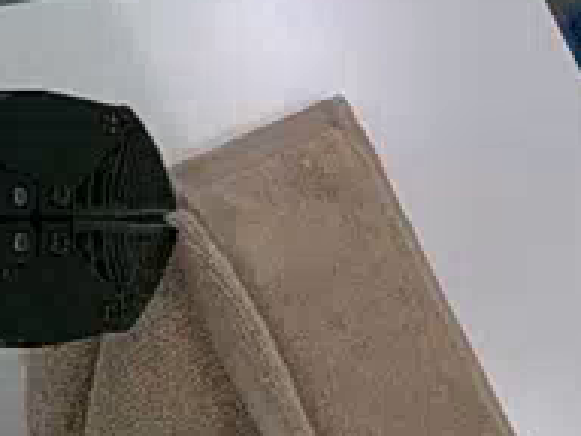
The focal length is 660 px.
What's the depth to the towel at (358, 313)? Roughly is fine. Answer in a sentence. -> The distance from the camera to the towel at (358, 313) is 30 cm.
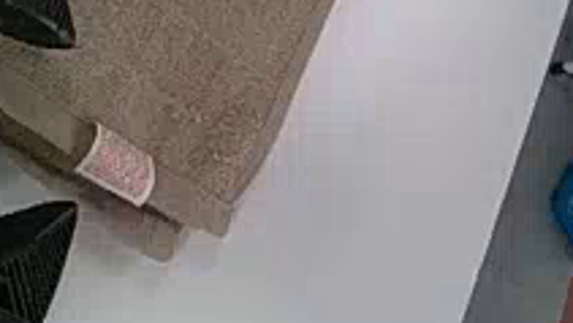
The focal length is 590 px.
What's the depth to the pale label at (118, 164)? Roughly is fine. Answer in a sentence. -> The distance from the camera to the pale label at (118, 164) is 20 cm.
